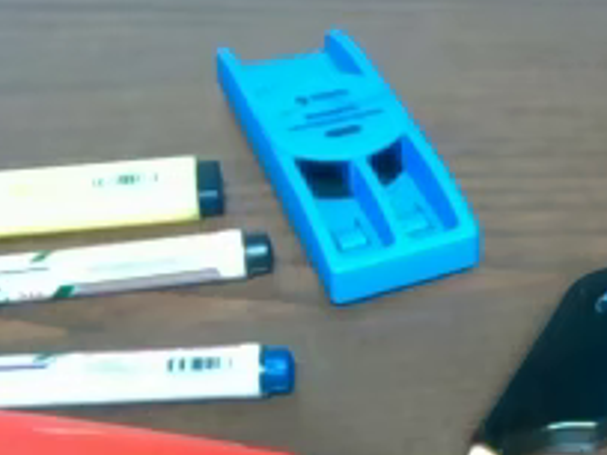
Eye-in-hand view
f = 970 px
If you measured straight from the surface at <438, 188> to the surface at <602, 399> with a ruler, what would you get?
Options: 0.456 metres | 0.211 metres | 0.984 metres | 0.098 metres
0.098 metres

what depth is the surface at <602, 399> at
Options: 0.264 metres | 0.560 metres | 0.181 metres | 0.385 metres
0.264 metres

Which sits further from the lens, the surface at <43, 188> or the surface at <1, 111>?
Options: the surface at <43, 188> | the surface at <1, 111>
the surface at <1, 111>

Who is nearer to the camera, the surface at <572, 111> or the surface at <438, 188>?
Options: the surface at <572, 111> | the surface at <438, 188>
the surface at <438, 188>

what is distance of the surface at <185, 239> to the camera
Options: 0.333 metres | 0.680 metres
0.333 metres

